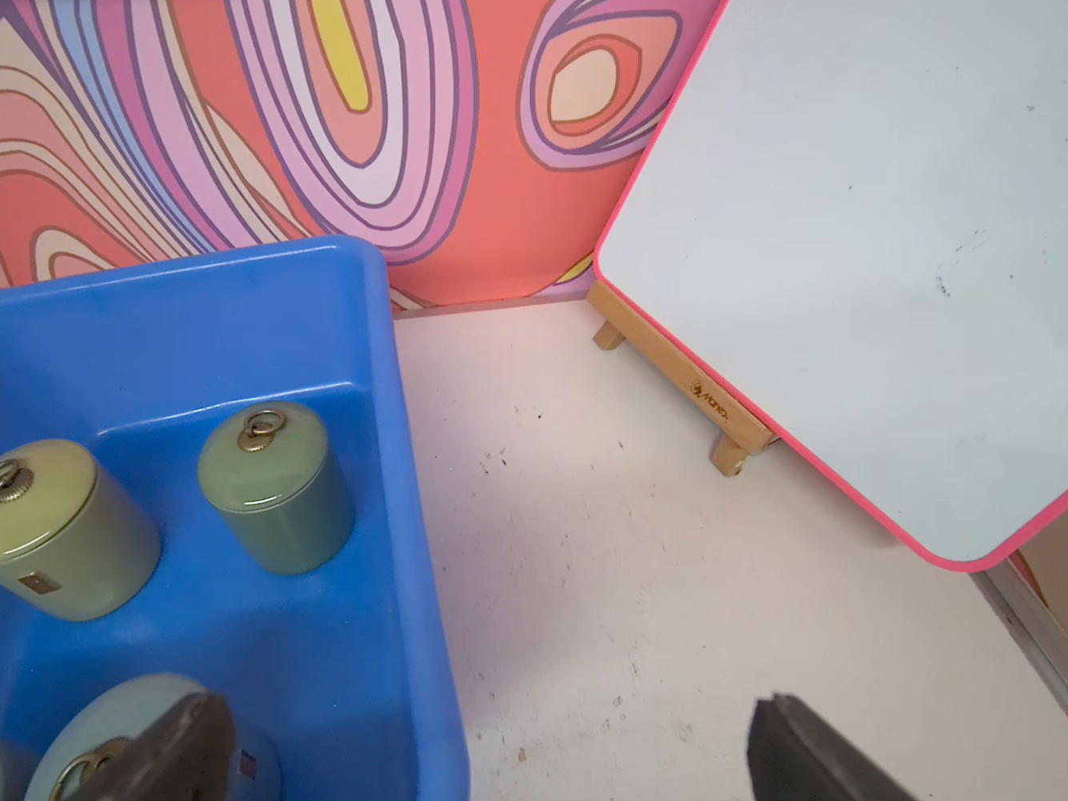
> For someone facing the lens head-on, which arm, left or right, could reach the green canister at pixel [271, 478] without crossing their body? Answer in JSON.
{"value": "right"}
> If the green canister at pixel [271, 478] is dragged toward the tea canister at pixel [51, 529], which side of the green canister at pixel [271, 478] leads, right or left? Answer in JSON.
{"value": "left"}
